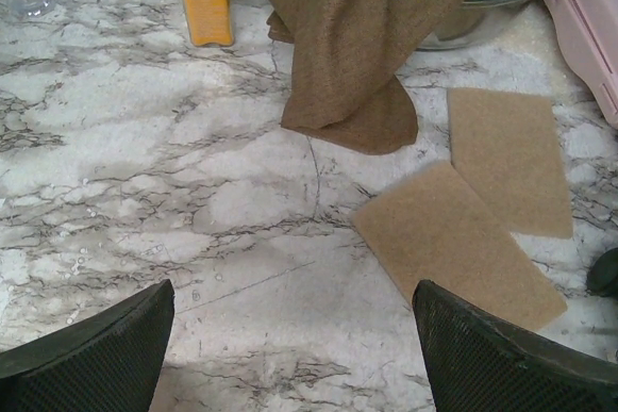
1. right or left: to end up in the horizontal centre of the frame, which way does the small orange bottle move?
right
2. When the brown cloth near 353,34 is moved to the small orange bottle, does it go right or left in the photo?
left
